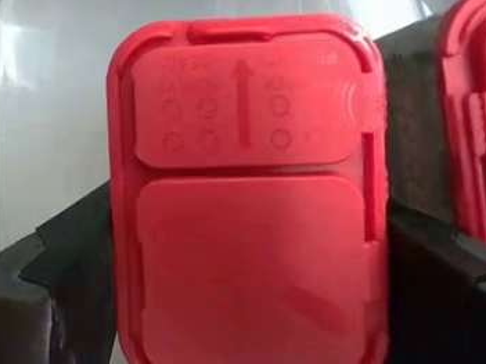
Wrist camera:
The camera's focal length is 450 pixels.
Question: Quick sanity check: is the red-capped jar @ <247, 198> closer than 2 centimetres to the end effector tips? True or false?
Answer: False

